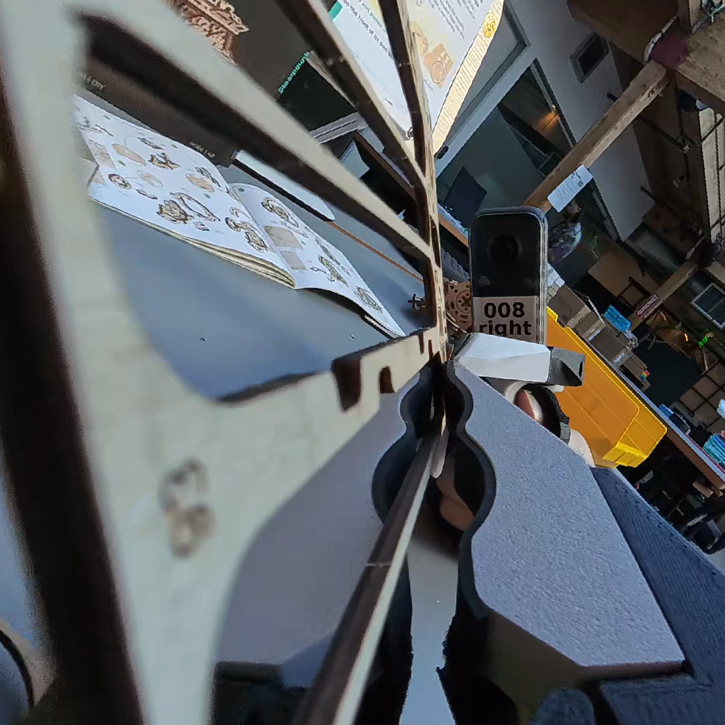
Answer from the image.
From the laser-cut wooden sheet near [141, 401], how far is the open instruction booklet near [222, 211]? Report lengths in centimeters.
38.7 cm

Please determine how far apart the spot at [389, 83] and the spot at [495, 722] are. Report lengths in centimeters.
60.4 cm

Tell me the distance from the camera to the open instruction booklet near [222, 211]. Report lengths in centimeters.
40.3 cm

